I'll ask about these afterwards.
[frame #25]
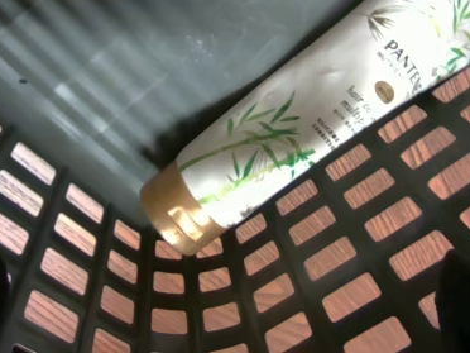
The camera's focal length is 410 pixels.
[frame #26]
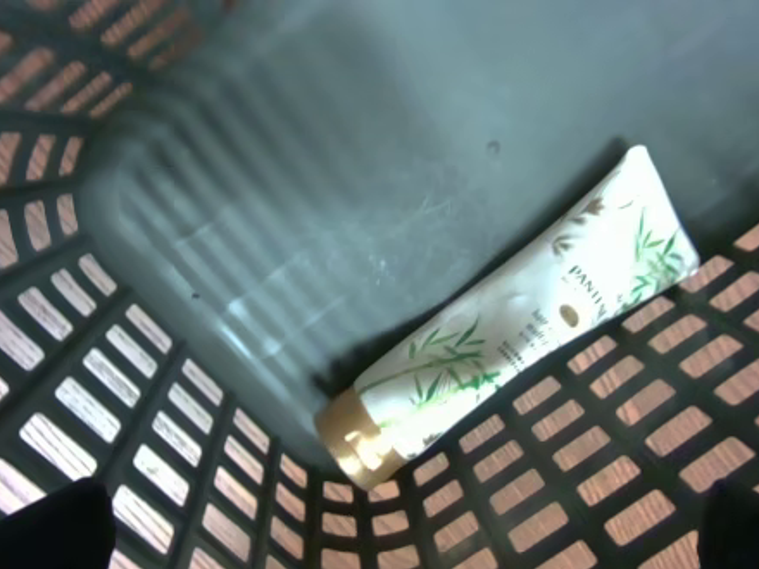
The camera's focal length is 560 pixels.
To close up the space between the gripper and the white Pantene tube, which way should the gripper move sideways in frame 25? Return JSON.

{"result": "right"}

